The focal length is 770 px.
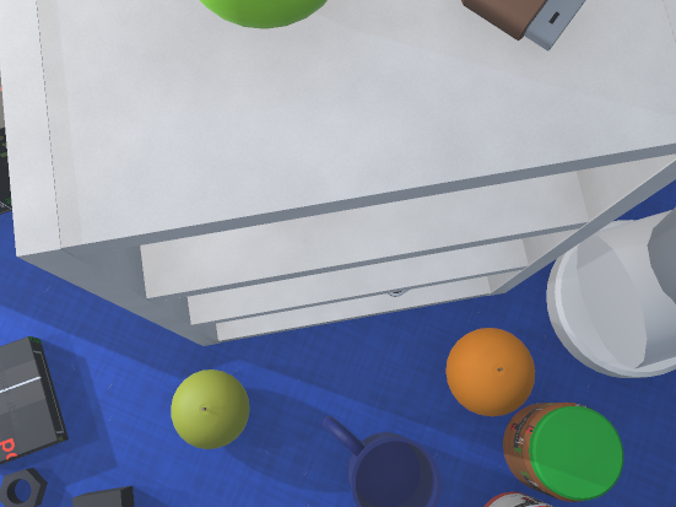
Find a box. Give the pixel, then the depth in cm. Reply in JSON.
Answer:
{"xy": [9, 403], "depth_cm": 65.2}

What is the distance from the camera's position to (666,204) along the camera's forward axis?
71.9 centimetres

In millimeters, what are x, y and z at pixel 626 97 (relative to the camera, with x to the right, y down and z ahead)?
(111, -60, 295)

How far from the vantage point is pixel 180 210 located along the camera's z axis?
11.21 inches

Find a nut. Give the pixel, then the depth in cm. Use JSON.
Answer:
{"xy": [10, 494], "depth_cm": 65.4}

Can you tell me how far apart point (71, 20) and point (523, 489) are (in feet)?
1.77

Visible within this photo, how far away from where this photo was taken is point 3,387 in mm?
654

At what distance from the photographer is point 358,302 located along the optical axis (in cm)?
68.2

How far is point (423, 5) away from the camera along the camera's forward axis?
0.30m

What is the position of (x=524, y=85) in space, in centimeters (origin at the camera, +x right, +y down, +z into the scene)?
(7.2, -6.5, 29.5)

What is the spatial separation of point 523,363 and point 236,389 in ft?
0.77

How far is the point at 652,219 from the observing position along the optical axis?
22.42 inches

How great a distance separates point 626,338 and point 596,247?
2.74 inches

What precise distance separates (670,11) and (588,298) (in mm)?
352

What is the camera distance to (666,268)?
0.51 meters

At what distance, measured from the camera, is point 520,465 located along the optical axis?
61.5cm

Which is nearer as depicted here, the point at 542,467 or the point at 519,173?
the point at 519,173
